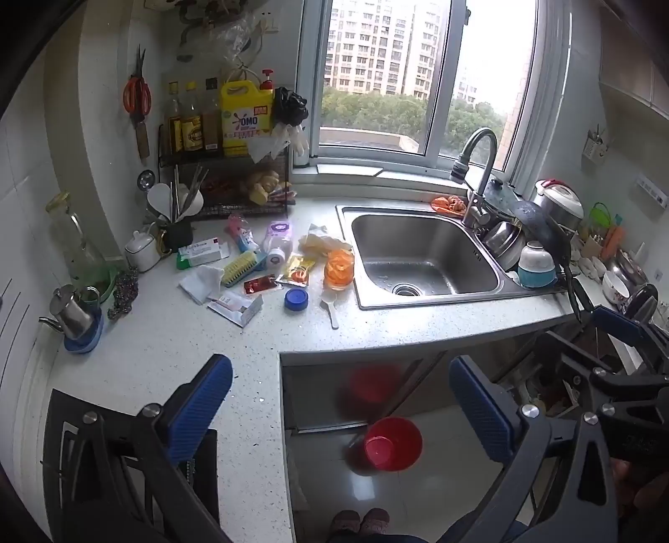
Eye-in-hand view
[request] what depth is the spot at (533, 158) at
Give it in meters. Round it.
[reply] 0.79 m
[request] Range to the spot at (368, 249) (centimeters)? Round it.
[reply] 84 cm
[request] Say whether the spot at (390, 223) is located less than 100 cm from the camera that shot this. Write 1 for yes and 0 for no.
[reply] 1
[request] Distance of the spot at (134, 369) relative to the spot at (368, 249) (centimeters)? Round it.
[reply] 74 cm
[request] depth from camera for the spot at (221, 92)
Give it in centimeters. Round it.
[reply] 46 cm
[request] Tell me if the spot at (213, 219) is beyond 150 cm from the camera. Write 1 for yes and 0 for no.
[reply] 0
